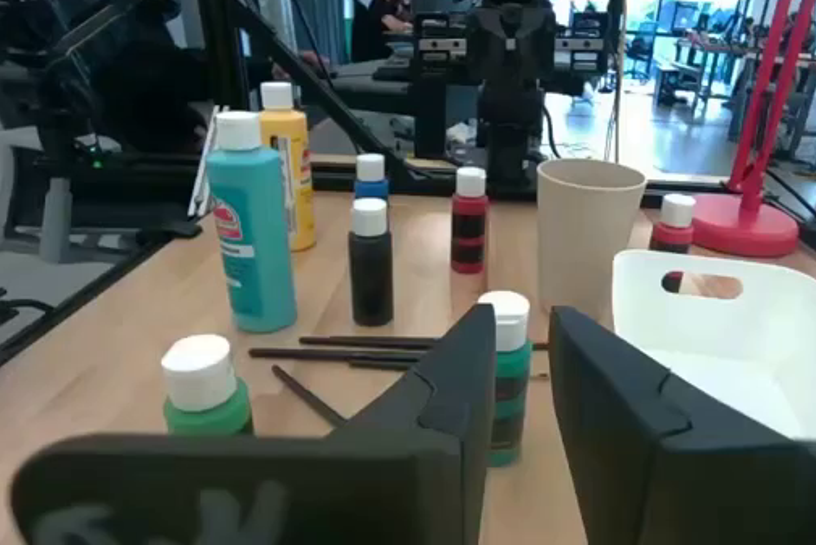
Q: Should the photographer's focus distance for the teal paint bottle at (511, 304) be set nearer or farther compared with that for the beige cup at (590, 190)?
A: nearer
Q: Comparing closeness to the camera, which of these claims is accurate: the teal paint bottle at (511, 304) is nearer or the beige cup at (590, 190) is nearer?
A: the teal paint bottle is nearer
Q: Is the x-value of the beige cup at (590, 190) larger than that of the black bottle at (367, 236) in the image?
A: yes
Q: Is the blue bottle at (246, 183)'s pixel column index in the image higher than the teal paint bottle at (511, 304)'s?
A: no
